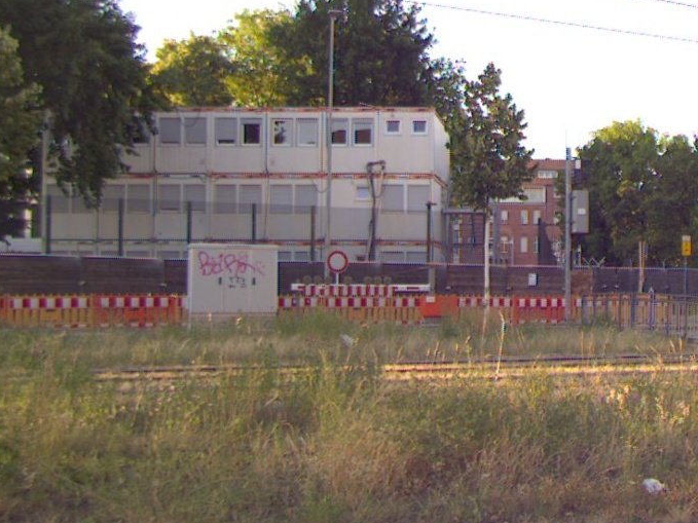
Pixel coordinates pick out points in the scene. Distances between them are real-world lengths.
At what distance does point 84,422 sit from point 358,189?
3664 cm

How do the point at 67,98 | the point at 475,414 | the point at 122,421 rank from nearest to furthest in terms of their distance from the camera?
the point at 475,414 < the point at 122,421 < the point at 67,98

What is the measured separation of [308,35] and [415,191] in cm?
1345

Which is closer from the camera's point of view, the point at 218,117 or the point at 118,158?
the point at 118,158

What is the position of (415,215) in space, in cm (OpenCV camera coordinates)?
(296, -195, 4442)

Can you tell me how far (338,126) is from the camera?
51.2 meters

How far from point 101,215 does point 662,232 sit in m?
38.7

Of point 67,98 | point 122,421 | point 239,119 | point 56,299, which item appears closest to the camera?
point 122,421

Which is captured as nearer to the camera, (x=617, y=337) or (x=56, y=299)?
(x=617, y=337)

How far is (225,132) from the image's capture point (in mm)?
46980

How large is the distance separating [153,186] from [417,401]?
40869 mm

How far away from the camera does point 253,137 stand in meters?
46.0

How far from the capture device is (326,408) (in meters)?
7.19

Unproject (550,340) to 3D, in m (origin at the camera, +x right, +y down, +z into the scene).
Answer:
(3.75, 1.43, 18.61)

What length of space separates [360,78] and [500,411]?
47.2 metres

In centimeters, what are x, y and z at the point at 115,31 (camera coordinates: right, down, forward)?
(-796, -781, 3805)

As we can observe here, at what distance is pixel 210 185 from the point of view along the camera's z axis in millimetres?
46251

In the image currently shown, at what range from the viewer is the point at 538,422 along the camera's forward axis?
7047mm

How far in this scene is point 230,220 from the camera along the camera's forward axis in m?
46.0

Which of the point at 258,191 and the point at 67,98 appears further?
the point at 258,191

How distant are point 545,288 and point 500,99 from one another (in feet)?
45.5

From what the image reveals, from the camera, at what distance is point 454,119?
22.1 meters

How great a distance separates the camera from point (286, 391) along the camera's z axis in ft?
29.5
